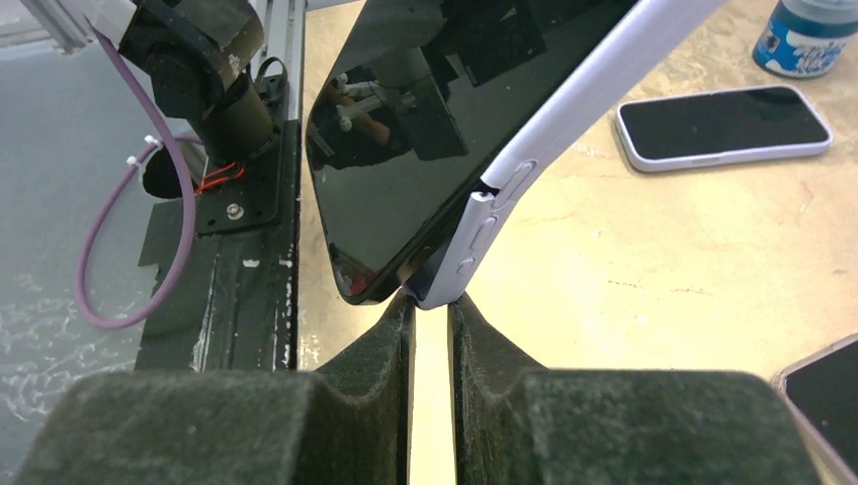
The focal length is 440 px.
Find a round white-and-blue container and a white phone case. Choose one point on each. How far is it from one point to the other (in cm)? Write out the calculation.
Round white-and-blue container: pixel (811, 27), depth ≈ 35.2 cm
White phone case: pixel (796, 151), depth ≈ 33.2 cm
Gap across the image ≈ 10.8 cm
Depth gap = 35.2 - 33.2 = 2.0 cm
Total distance = sqrt(gap across the image^2 + depth gap^2) = sqrt(10.8^2 + 2.0^2) = 11.0 cm
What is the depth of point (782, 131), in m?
0.339
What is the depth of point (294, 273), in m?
0.337
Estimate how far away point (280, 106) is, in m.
0.438
